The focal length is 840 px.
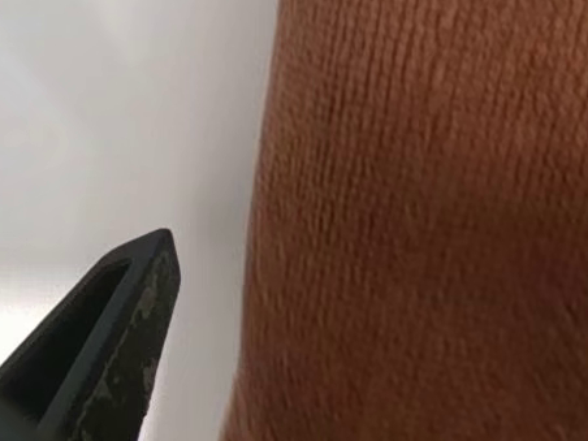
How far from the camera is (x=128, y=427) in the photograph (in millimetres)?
103

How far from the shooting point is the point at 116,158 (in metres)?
0.146

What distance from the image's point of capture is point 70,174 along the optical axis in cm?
14.8

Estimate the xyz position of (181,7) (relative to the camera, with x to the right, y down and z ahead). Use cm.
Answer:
(-1.7, -3.3, 13.6)

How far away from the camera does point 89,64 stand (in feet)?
0.463

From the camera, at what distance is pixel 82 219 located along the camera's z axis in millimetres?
150

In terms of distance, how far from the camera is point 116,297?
0.344ft

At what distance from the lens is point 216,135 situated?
0.141 meters

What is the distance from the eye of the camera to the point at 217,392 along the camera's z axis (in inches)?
6.17

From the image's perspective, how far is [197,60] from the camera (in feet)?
0.452

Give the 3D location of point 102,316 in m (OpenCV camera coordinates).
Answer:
(-0.022, 0.011, 0.101)
